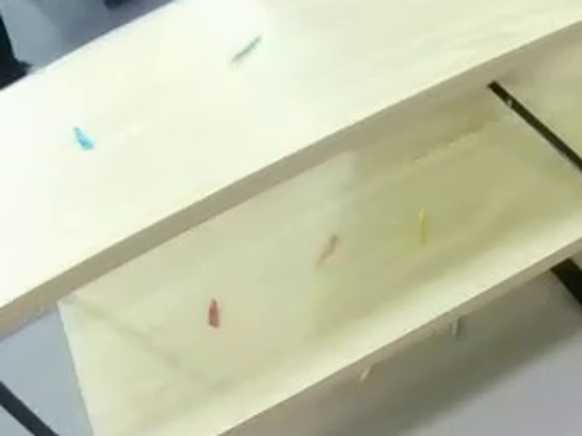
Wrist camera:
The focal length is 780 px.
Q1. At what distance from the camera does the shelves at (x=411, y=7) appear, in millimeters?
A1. about 433 mm

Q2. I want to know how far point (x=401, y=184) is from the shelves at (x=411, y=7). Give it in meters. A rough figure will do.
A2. about 0.19 m

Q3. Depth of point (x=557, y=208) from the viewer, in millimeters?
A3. about 536 mm

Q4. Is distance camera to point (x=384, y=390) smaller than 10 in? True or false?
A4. false

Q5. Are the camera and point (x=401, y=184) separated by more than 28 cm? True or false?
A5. true

